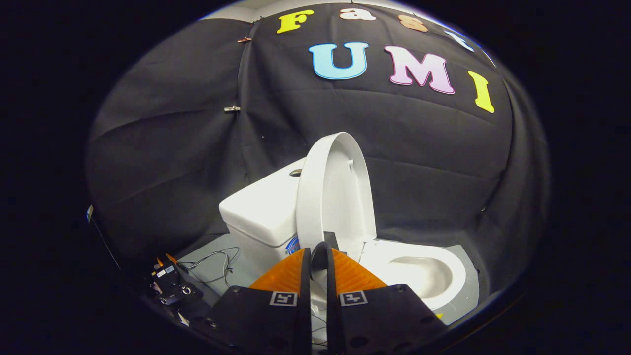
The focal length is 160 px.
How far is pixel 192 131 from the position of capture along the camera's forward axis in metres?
0.63

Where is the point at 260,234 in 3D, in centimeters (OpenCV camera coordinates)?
(-6.7, 6.6, 16.5)

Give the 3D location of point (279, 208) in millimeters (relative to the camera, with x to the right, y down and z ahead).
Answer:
(-48, 33, 184)

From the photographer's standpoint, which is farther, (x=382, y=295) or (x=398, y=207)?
(x=398, y=207)

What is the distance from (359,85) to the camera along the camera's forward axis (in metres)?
0.60

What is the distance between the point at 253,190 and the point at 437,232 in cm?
107.2

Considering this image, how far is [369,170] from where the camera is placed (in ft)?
2.54

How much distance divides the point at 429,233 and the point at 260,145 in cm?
125.4

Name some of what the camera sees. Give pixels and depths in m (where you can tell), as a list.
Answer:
- bowl (423, 276)
- round button (296, 172)
- grey floor (211, 266): 0.657 m
- lid (335, 192)
- tank (263, 209): 0.181 m
- blue sticker (292, 244): 0.186 m

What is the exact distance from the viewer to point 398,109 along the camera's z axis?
59.7 centimetres

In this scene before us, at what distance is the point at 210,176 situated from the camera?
816mm

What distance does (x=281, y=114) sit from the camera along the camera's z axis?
80.2 centimetres

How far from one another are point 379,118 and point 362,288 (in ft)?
2.45

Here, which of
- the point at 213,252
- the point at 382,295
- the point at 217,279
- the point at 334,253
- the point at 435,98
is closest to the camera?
the point at 382,295

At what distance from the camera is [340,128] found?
72.7cm

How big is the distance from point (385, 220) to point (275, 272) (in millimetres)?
891

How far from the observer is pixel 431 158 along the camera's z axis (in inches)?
25.23

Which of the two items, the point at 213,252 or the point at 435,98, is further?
the point at 213,252
